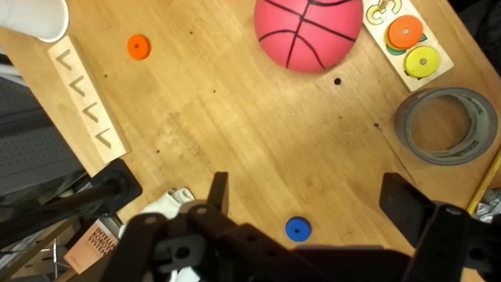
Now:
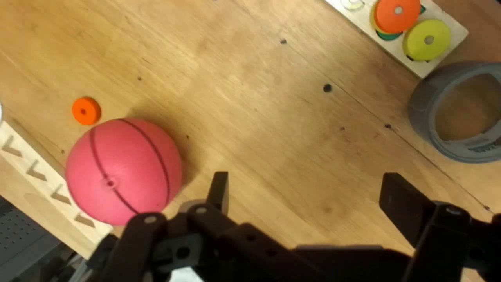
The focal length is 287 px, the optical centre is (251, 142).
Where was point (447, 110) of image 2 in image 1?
[425, 124]
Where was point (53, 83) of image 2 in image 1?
[119, 17]
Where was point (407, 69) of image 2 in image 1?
[402, 82]
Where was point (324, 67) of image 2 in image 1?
[340, 64]
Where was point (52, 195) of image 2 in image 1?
[84, 110]
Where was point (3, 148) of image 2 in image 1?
[57, 58]
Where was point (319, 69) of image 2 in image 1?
[335, 64]
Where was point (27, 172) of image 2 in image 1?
[70, 84]
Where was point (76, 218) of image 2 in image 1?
[96, 135]
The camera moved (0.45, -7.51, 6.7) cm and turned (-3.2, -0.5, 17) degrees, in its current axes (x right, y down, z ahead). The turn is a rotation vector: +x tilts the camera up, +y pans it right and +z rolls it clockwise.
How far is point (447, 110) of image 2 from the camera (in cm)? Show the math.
Same point in image 1: (425, 124)
Lens distortion: small
With the camera's turn undone = (425, 124) rotated by (3.2, 0.5, -17) degrees = (415, 57)
Parallax in y = 57 - 110 = -53 px
Pixels from centre = 57 - 142 = -85 px
Depth = (focal length * move down - pixels from centre * move ahead) / parallax = (287 * (-7.51) - (-85) * 6.7) / (-53) = (-2155.37 - (-569.5)) / (-53) = -1585.87 / (-53) = 29.9 cm
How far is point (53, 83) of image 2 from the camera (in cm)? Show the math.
Same point in image 1: (119, 17)
Lens distortion: small
With the camera's turn undone = (119, 17) rotated by (3.2, 0.5, -17) degrees = (85, 43)
Parallax in y = 43 - 83 = -40 px
Pixels from centre = 43 - 142 = -99 px
Depth = (focal length * move down - pixels from centre * move ahead) / parallax = (287 * (-7.51) - (-99) * 6.7) / (-40) = (-2155.37 - (-663.3)) / (-40) = -1492.07 / (-40) = 37.3 cm
